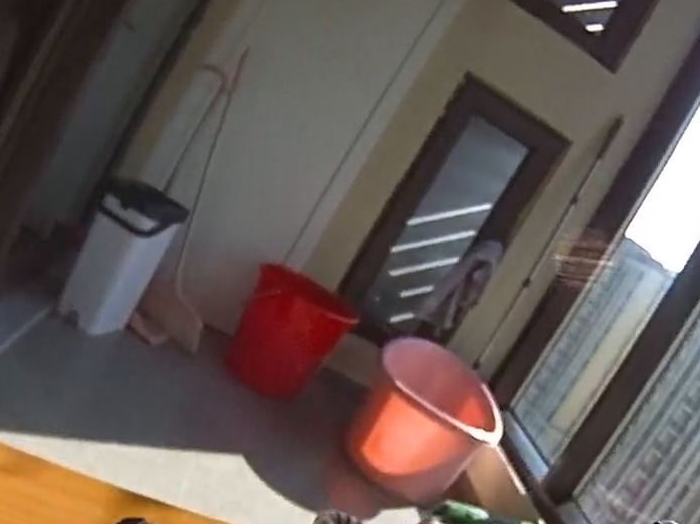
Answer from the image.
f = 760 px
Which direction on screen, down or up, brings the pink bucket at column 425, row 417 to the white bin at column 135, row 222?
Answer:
up
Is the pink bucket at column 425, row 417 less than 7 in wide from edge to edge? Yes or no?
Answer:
no
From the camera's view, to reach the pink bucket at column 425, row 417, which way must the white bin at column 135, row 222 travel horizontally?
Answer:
right
